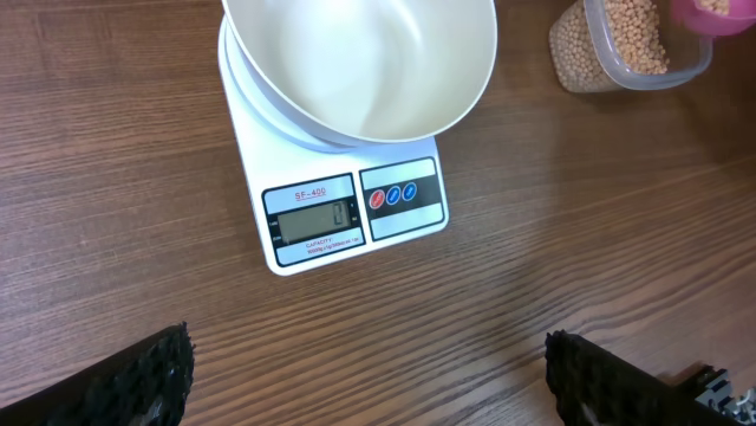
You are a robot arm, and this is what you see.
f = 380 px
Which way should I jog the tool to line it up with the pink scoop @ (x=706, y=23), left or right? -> Right!
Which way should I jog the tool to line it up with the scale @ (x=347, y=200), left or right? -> Left!
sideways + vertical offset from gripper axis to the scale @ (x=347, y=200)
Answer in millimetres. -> The alignment correction needed for the scale @ (x=347, y=200) in the end effector's frame is 23 mm to the left and 45 mm down.
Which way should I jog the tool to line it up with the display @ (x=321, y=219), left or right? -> Left!
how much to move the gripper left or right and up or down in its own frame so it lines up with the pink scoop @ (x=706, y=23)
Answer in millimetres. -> Move the gripper 273 mm to the right and 76 mm up.
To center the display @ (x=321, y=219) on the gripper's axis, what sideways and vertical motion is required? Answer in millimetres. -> In the tool frame, pointing the fingers straight at the display @ (x=321, y=219) calls for a shift of 41 mm to the left and 54 mm down.
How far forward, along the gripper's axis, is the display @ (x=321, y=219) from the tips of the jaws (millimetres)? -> 177 mm from the fingertips.
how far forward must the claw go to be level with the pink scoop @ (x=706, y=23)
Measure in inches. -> About 11.2 in, forward only.
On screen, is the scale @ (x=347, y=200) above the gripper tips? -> Yes.
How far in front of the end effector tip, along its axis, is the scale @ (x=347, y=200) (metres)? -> Roughly 0.190 m.
